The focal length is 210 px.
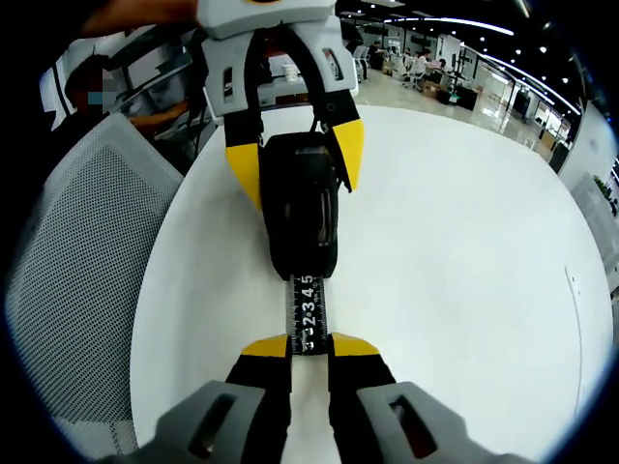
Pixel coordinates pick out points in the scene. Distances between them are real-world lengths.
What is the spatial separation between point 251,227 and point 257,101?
0.113 meters

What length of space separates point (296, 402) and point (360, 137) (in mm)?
178

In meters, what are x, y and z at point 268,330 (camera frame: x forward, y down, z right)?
(0.133, 0.065, -0.032)

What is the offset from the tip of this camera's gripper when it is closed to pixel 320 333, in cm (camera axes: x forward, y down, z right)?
(-0.7, -0.3, 0.1)

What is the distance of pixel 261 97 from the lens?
2.351 ft

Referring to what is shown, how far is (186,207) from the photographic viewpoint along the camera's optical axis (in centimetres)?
20.9

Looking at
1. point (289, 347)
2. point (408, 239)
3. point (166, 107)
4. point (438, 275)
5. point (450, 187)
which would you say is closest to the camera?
point (289, 347)

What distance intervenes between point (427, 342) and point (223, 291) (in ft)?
0.535

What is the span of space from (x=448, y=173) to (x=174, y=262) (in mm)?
351

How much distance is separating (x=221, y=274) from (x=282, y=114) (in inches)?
13.31

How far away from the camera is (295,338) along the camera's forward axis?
0.115 m

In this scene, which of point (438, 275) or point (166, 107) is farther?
point (166, 107)

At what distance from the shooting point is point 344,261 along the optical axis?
16.2 centimetres

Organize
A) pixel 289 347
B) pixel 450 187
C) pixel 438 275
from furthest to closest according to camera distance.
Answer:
pixel 450 187
pixel 438 275
pixel 289 347

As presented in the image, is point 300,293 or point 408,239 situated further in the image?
point 408,239

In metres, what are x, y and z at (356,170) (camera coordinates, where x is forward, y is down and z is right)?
(0.128, -0.046, 0.029)

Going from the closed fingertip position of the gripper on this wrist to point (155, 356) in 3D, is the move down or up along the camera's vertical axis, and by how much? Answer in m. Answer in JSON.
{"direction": "down", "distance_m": 0.038}

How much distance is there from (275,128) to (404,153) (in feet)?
0.709

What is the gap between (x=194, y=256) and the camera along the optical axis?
0.170 meters

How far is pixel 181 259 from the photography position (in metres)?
0.168

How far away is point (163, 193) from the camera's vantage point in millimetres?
224

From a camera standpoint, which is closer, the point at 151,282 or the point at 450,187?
the point at 151,282

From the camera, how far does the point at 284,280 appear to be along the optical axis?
0.145 meters

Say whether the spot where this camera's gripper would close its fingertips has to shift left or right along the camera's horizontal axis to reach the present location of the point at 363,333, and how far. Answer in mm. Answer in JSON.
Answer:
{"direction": "right", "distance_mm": 31}

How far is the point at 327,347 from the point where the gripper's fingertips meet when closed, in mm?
15

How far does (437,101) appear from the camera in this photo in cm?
278.7

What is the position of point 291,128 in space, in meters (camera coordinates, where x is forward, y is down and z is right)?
(0.308, -0.187, -0.036)
